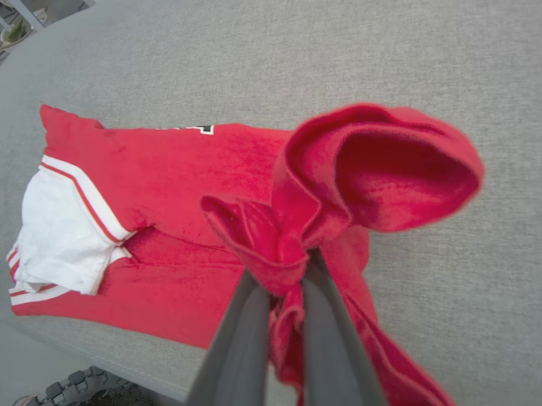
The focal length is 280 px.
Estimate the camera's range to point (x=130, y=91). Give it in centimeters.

29

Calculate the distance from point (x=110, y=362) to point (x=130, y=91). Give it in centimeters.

26

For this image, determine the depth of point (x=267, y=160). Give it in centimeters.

19

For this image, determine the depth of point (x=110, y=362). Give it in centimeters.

23

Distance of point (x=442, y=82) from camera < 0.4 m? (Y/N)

Y

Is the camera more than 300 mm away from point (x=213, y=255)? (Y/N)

N

